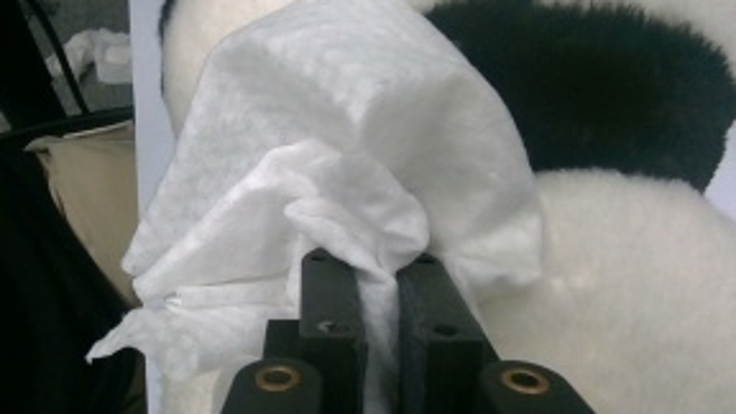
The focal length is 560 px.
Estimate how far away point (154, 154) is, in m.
0.236
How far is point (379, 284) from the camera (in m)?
0.096
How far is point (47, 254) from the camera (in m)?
0.324
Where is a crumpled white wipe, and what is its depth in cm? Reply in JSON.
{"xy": [343, 159], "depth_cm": 9.2}
